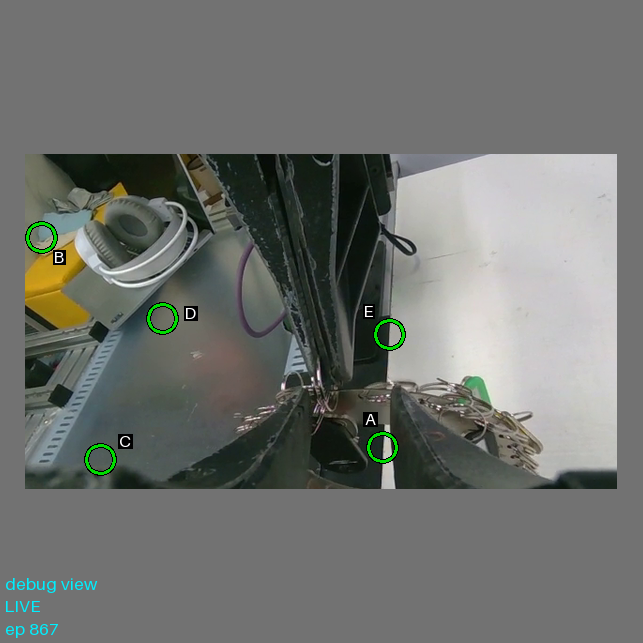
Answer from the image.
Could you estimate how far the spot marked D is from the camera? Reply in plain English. Close to 666 millimetres.
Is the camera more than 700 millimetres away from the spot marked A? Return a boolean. false
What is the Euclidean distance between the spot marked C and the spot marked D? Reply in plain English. approx 232 millimetres
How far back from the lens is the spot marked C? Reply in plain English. I'd estimate 517 millimetres.
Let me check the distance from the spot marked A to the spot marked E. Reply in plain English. 135 millimetres
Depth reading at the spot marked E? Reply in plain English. 452 millimetres.
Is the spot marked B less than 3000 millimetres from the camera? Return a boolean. true
